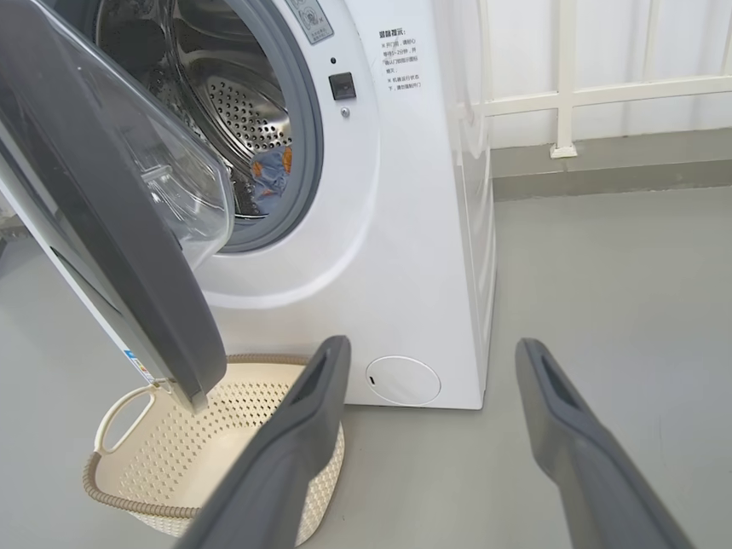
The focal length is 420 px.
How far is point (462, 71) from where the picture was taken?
It's roughly 41.5 centimeters from the lens.
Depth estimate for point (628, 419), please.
50.3 centimeters from the camera.
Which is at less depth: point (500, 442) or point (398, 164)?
Going with point (398, 164).
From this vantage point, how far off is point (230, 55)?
70.3 centimeters, roughly.
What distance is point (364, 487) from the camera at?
Roughly 53.4 centimeters.
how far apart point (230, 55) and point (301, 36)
Around 39.9 centimeters, point to point.
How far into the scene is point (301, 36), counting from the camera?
Its depth is about 36.9 centimeters.
